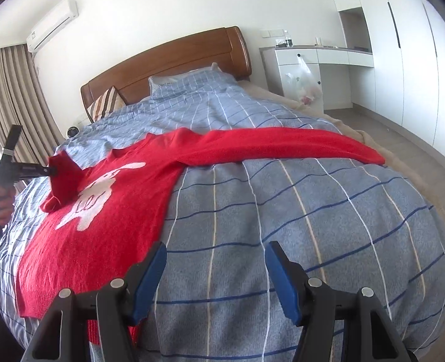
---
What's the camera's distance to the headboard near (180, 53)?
1.49 metres
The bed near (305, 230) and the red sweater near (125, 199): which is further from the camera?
the red sweater
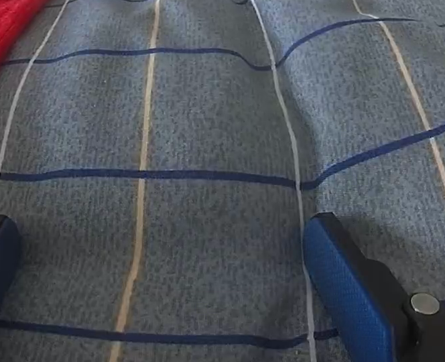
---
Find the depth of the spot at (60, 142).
0.11 metres
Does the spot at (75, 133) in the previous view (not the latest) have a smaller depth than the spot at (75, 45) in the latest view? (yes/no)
no
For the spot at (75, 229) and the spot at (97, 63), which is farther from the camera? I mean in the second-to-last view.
the spot at (97, 63)
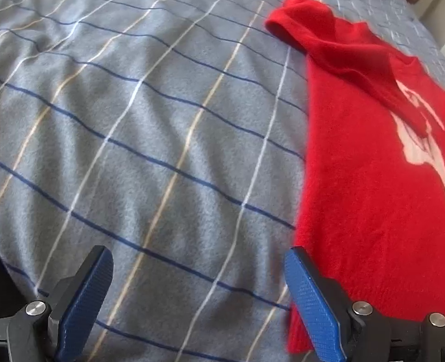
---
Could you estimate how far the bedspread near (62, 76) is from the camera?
0.17 metres
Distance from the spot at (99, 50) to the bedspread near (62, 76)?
0.04 metres
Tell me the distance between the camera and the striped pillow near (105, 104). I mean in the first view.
1.56 metres
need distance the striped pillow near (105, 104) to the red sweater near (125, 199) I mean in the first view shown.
1.84 metres
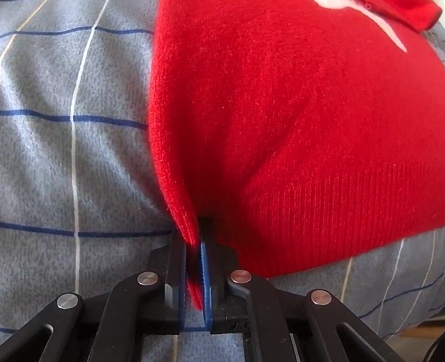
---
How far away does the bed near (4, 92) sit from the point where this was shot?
0.08 metres
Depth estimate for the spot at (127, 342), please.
0.05 metres
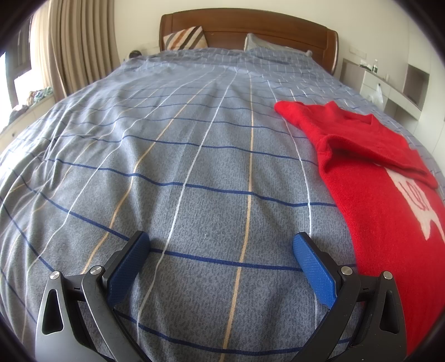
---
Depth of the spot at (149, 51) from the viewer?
1.35 metres
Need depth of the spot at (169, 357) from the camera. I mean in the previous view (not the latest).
0.10 metres
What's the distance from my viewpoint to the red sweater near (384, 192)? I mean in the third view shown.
0.20 metres
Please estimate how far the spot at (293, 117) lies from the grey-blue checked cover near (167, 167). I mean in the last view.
0.17 metres
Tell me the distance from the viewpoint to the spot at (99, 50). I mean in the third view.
0.19 metres
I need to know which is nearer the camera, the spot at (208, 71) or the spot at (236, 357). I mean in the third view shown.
the spot at (236, 357)
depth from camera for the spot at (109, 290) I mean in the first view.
0.06 metres
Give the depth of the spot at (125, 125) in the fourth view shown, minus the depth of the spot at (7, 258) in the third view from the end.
-0.03 metres
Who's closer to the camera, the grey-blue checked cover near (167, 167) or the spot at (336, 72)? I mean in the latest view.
the grey-blue checked cover near (167, 167)
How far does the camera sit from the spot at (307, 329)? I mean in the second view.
0.09 metres
